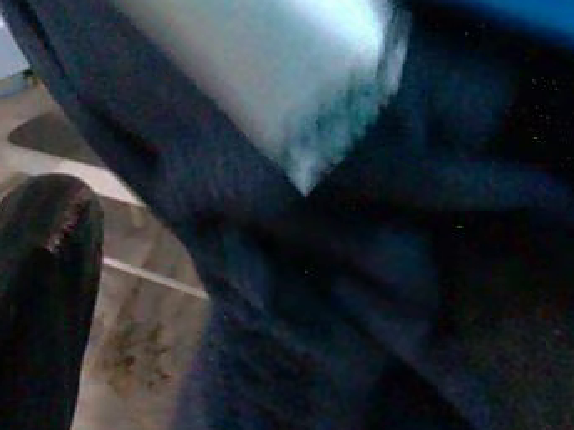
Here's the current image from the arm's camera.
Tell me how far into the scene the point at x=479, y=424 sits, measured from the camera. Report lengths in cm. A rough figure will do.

Approximately 9 cm.

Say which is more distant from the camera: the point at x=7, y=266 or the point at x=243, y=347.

the point at x=243, y=347

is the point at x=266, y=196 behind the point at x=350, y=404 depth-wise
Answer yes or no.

no

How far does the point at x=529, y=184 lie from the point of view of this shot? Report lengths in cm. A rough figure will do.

About 8 cm from the camera.

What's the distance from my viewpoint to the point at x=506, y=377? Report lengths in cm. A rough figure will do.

I'd estimate 8 cm.

